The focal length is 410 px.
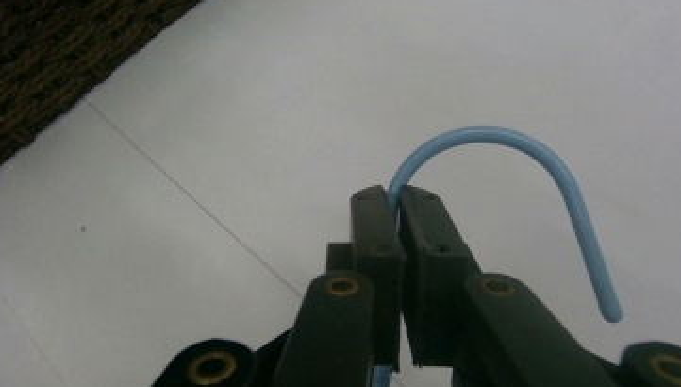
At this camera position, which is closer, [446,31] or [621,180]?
[621,180]

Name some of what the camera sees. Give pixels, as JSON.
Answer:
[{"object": "wire", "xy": [393, 191]}, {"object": "hook", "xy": [525, 146]}]

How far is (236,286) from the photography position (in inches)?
7.17

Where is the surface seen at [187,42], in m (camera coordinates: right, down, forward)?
(-0.092, -0.091, 0.251)

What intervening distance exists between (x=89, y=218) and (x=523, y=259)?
0.206m

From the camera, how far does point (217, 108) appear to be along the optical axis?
0.742 ft

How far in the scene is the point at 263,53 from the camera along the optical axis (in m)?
0.239

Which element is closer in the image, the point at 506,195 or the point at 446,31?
the point at 506,195

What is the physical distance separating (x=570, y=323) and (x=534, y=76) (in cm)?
12.3

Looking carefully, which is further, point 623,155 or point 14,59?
point 14,59

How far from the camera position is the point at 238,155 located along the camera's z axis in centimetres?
21.1

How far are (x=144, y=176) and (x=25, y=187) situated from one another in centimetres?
6.6

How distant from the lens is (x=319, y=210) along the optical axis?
192 mm

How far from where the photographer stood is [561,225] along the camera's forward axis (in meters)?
0.174

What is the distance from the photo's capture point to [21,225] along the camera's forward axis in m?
0.211

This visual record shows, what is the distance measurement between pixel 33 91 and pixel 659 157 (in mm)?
310

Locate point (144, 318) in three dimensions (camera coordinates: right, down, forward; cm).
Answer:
(-8.6, 5.5, 18.2)

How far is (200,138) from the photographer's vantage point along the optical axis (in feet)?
0.718
